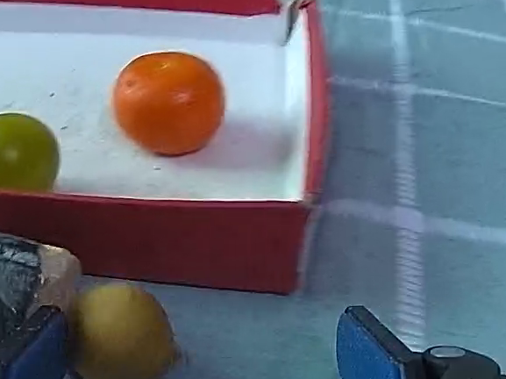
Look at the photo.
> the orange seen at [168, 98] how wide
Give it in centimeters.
4.4 centimeters
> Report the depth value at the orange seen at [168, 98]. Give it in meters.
It's 0.245 meters away.
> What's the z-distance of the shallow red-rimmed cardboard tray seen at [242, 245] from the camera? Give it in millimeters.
Maybe 187 millimeters.
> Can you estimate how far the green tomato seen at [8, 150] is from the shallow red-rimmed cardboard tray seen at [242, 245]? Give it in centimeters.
Somewhere around 8.4 centimeters.
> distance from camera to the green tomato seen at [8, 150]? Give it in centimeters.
About 21.1 centimeters.
